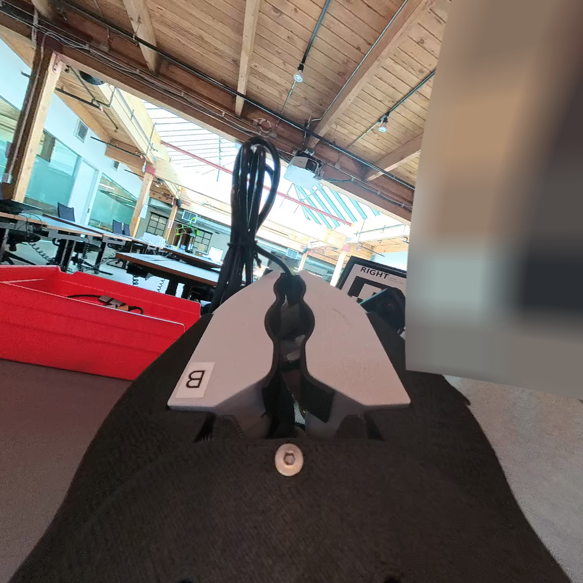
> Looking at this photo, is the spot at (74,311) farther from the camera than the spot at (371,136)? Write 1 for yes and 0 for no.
0
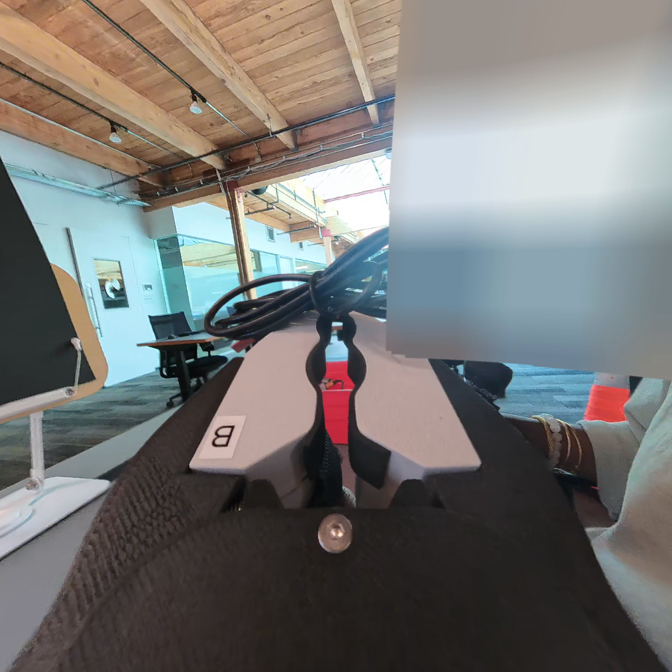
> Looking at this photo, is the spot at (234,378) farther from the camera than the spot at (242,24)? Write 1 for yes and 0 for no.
0
